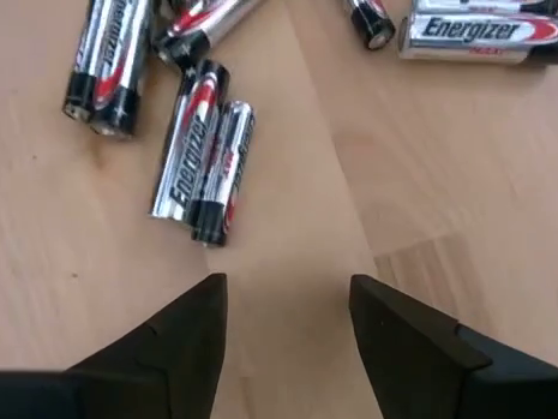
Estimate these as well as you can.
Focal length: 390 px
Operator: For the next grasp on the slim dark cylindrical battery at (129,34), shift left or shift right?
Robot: left
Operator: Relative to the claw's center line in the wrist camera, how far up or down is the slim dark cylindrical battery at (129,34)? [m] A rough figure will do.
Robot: 0.07 up
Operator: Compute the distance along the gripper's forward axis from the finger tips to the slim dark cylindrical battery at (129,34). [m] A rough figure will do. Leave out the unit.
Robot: 0.03
